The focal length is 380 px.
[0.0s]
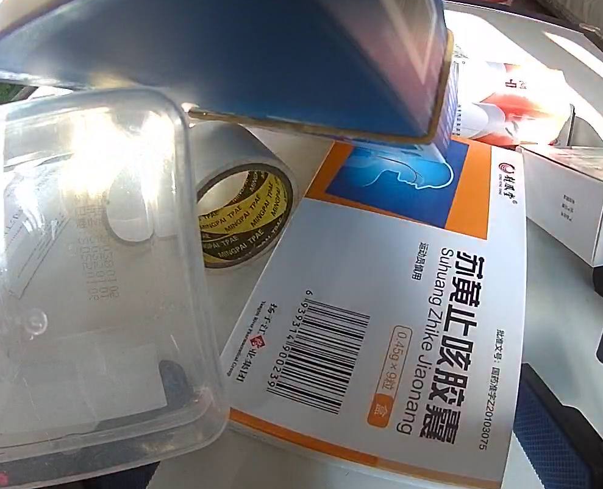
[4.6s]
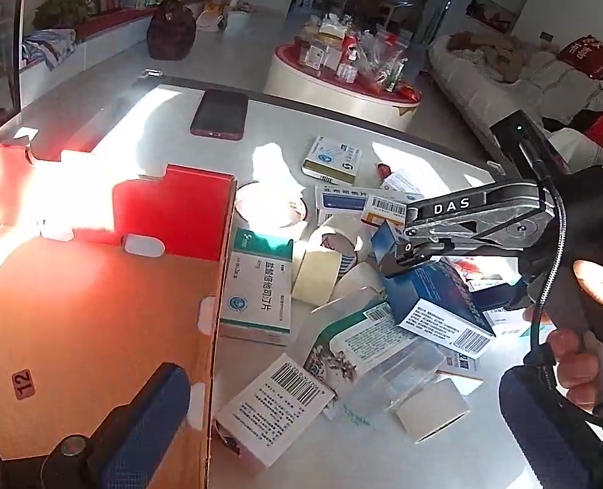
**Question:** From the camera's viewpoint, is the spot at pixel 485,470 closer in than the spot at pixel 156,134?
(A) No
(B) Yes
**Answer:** (B) Yes

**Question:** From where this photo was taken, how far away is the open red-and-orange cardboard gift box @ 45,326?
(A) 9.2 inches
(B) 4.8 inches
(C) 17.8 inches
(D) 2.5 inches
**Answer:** (A) 9.2 inches

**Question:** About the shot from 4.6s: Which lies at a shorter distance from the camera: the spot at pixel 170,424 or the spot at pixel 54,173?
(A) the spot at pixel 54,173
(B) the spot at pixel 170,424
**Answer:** (B) the spot at pixel 170,424

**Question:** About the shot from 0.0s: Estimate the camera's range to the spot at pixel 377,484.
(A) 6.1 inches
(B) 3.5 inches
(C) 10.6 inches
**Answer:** (B) 3.5 inches

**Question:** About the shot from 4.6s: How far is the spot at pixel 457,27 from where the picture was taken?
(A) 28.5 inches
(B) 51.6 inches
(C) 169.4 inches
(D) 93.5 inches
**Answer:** (C) 169.4 inches

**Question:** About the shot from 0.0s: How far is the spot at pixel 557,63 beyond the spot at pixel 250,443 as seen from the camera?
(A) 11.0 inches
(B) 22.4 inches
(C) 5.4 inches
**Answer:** (C) 5.4 inches

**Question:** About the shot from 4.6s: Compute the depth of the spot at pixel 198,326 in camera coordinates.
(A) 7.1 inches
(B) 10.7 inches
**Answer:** (B) 10.7 inches

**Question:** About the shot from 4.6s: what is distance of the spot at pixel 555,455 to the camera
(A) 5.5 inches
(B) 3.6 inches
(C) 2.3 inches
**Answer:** (C) 2.3 inches

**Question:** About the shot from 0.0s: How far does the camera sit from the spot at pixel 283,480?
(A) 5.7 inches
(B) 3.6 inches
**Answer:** (B) 3.6 inches

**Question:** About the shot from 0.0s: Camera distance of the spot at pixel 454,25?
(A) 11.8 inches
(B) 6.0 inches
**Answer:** (A) 11.8 inches

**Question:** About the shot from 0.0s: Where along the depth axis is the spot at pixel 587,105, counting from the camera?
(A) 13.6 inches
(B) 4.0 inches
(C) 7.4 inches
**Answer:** (C) 7.4 inches

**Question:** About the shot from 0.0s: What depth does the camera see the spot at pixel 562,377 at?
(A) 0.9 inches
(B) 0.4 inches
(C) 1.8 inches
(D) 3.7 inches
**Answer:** (D) 3.7 inches

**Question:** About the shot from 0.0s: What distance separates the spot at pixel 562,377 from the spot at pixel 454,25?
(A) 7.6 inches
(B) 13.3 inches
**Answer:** (B) 13.3 inches

